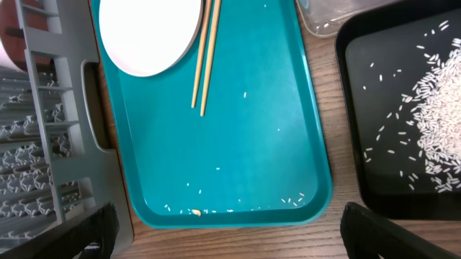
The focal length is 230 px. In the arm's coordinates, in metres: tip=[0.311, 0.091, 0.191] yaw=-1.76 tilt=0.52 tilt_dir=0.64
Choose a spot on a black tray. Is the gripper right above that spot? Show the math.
Black tray: at (379, 36)
Going straight down, the gripper lands at: (294, 145)
Offset right in the picture ≈ 0.079 m
Offset up in the picture ≈ 0.117 m
Picture right, in the arm's axes = (cos(yaw), sin(yaw)) = (cos(-1.76), sin(-1.76)) = (-0.188, -0.982)
Picture up, in the arm's axes = (-sin(yaw), cos(yaw)) = (0.982, -0.188)
Move = offset right × picture right + offset up × picture up = 0.079 × (-0.188, -0.982) + 0.117 × (0.982, -0.188) = (0.100, -0.100) m
Goal = tip + move = (0.311, 0.091) + (0.100, -0.100) = (0.411, -0.009) m
Distance to move = √(0.100² + (-0.100)²) = 0.141 m
Lined up (within 0.02 m)? 0.141 ≥ 0.02, so no
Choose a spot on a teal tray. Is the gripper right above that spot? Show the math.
Teal tray: at (229, 161)
Going straight down, the gripper lands at: (294, 145)
Offset right in the picture ≈ -0.083 m
Offset up in the picture ≈ -0.027 m
Picture right, in the arm's axes = (cos(yaw), sin(yaw)) = (cos(-1.76), sin(-1.76)) = (-0.188, -0.982)
Picture up, in the arm's axes = (-sin(yaw), cos(yaw)) = (0.982, -0.188)
Move = offset right × picture right + offset up × picture up = -0.083 × (-0.188, -0.982) + (-0.027) × (0.982, -0.188) = (-0.011, 0.087) m
Goal = tip + move = (0.311, 0.091) + (-0.011, 0.087) = (0.300, 0.178) m
Distance to move = √((-0.011)² + 0.087²) = 0.088 m
Lined up (within 0.02 m)? 0.088 ≥ 0.02, so no
